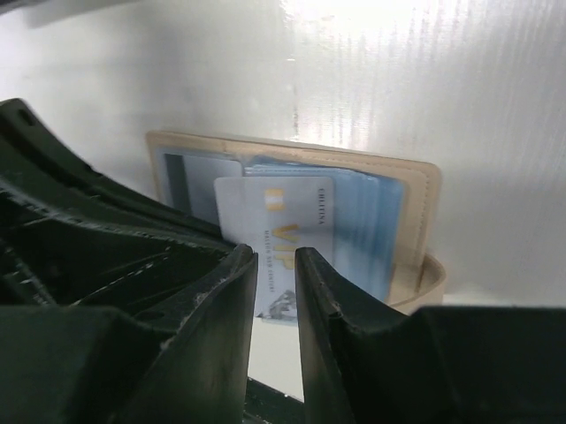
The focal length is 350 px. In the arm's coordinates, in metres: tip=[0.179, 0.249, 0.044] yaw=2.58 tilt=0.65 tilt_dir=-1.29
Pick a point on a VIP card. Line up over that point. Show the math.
VIP card: at (283, 221)
Where the gripper would land: (300, 229)
Error right in the picture: about -0.009 m
Error up in the picture: about 0.003 m
Picture right, in the arm's axes = (cos(yaw), sin(yaw)) = (cos(2.58), sin(2.58)) = (-0.846, 0.533)
Picture up, in the arm's axes = (-sin(yaw), cos(yaw)) = (-0.533, -0.846)
Move = error right * picture right + error up * picture up = -0.009 * (-0.846, 0.533) + 0.003 * (-0.533, -0.846) = (0.006, -0.007) m
New position = tip + move = (0.179, 0.249) + (0.006, -0.007) = (0.185, 0.242) m
Length of the move = sqrt(0.006^2 + (-0.007)^2) = 0.009 m
Lined up before the move (within 0.02 m)? 0.009 < 0.02, so yes
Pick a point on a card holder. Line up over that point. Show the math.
Card holder: at (423, 190)
Where the gripper would land: (300, 229)
Error right in the picture: about 0.050 m
Error up in the picture: about 0.028 m
Picture right, in the arm's axes = (cos(yaw), sin(yaw)) = (cos(2.58), sin(2.58)) = (-0.846, 0.533)
Picture up, in the arm's axes = (-sin(yaw), cos(yaw)) = (-0.533, -0.846)
Move = error right * picture right + error up * picture up = 0.050 * (-0.846, 0.533) + 0.028 * (-0.533, -0.846) = (-0.057, 0.003) m
New position = tip + move = (0.179, 0.249) + (-0.057, 0.003) = (0.122, 0.252) m
Length of the move = sqrt((-0.057)^2 + 0.003^2) = 0.057 m
Lined up before the move (within 0.02 m)? 0.057 >= 0.02, so no
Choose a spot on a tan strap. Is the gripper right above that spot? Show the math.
Tan strap: at (431, 279)
Where the gripper would land: (300, 229)
Error right in the picture: about 0.060 m
Error up in the picture: about -0.012 m
Picture right, in the arm's axes = (cos(yaw), sin(yaw)) = (cos(2.58), sin(2.58)) = (-0.846, 0.533)
Picture up, in the arm's axes = (-sin(yaw), cos(yaw)) = (-0.533, -0.846)
Move = error right * picture right + error up * picture up = 0.060 * (-0.846, 0.533) + (-0.012) * (-0.533, -0.846) = (-0.044, 0.042) m
New position = tip + move = (0.179, 0.249) + (-0.044, 0.042) = (0.135, 0.291) m
Length of the move = sqrt((-0.044)^2 + 0.042^2) = 0.061 m
Lined up (within 0.02 m)? 0.061 >= 0.02, so no
